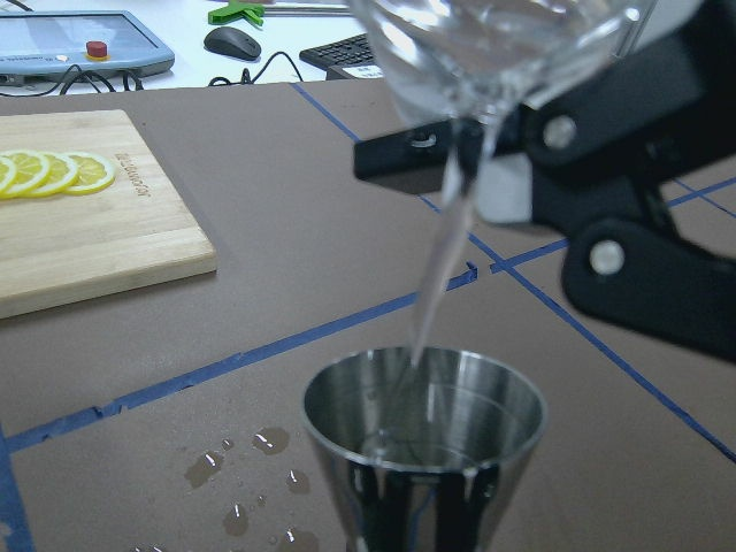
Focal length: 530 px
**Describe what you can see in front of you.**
A clear container held in the black gripper is pouring a thin stream of liquid into a shiny metal cup on a brown surface marked with blue tape. Drops of liquid are scattered beside the cup, and a cutting board with a row of lemon slices is on the left. In the background there are a computer mouse, a keyboard and a device with a red button on a white surface.

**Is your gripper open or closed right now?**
Closed on a clear container

**If I'm looking through this camera, how far away is the spot at x=444, y=520?**
123 mm

**Please tell me the depth of the table seen at x=288, y=263 as seen from the camera.**
426 mm

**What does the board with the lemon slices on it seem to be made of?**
It seems to be made of light-coloured wood.

**Is the spot at x=140, y=368 less than 500 mm out from the lens? Answer yes or no.**
yes

**Depth of the spot seen at x=426, y=420 from the viewer?**
160 mm

